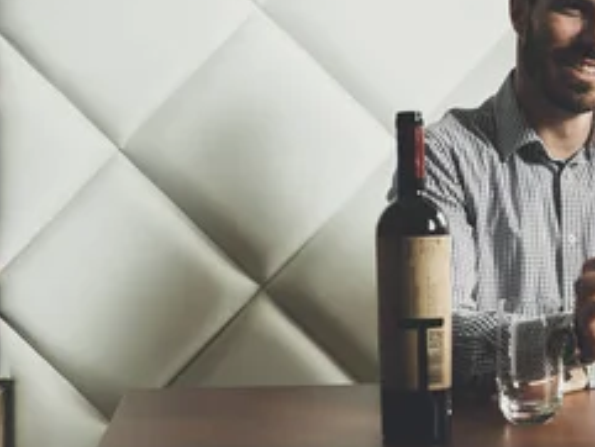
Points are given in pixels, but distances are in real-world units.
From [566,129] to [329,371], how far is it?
66cm

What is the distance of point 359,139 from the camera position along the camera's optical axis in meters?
2.23

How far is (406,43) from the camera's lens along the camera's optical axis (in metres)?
2.24

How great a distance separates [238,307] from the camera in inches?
87.3

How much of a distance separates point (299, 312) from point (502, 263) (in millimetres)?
490

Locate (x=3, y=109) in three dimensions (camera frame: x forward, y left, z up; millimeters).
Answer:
(2190, 588, 227)

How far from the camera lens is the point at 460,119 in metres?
1.95

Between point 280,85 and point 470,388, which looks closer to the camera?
point 470,388

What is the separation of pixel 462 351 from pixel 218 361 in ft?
3.03

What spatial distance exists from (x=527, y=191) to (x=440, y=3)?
523 mm

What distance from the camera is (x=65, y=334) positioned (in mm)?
2216

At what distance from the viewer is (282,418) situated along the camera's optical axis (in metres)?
1.20

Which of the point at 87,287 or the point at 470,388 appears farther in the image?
the point at 87,287

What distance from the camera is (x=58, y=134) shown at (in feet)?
7.22

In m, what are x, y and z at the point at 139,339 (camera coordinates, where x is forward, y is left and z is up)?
(2.21, 0.31, -0.23)

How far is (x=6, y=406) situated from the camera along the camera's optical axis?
7.25ft

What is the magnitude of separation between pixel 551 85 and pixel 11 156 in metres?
1.04

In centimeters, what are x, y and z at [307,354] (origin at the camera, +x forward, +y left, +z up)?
(222, -2, -26)

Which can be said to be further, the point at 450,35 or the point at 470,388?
the point at 450,35

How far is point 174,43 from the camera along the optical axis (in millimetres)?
2200

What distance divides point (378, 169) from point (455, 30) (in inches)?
12.5
